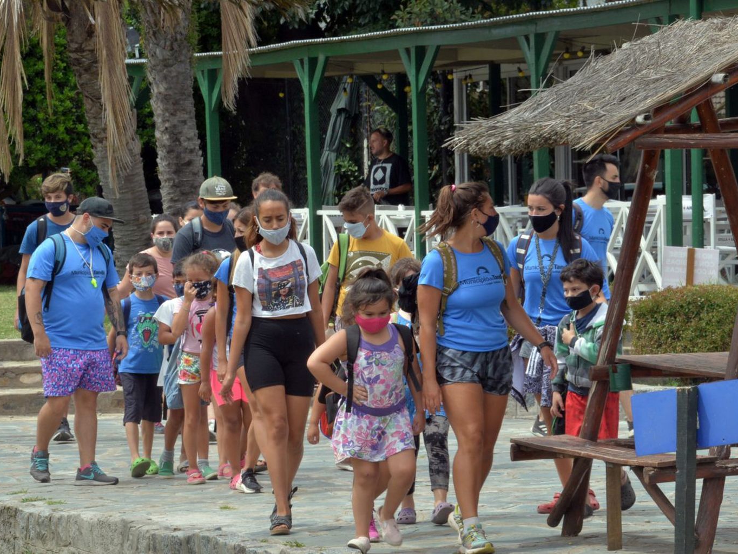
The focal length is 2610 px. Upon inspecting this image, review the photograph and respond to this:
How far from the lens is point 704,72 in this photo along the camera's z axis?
36.2ft

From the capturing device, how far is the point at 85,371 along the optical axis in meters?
17.0

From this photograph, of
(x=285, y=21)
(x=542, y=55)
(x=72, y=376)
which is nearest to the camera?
(x=72, y=376)

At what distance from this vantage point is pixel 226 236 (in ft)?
60.3

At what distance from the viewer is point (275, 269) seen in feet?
45.9

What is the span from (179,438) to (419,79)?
28.4 ft

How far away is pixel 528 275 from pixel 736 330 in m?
3.87

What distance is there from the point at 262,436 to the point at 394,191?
16810mm

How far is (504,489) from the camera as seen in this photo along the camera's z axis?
53.4 feet

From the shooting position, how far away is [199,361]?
16.9m

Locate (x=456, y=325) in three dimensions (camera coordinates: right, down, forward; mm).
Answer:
(425, 237, 12680)

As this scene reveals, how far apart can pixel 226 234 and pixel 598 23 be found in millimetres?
9210

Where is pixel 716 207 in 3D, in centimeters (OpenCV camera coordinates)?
(369, -74, 2769)

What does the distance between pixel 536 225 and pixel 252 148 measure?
35650 millimetres

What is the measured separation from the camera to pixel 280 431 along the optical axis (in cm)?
1352

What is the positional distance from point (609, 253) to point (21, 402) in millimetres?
6106

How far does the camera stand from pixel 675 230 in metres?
25.7

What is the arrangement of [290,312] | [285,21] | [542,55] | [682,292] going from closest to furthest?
1. [290,312]
2. [682,292]
3. [542,55]
4. [285,21]

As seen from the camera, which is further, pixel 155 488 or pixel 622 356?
pixel 155 488

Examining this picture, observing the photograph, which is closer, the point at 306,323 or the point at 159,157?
the point at 306,323

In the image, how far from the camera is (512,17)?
27.8m

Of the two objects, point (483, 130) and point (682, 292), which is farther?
point (682, 292)

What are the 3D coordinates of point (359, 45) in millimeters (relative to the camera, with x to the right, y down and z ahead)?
(-114, -2780, 31375)
